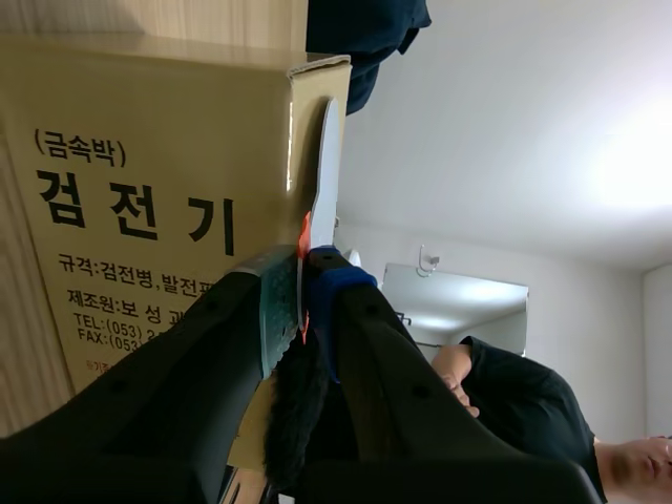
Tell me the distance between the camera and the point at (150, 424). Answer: 2.4 inches.
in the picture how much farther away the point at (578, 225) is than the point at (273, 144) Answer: 74.3 inches.
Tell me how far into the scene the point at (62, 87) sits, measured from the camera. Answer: 4.9 inches.
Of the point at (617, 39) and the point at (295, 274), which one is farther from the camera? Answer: The point at (617, 39).
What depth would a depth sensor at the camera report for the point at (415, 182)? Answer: 78.2 inches.
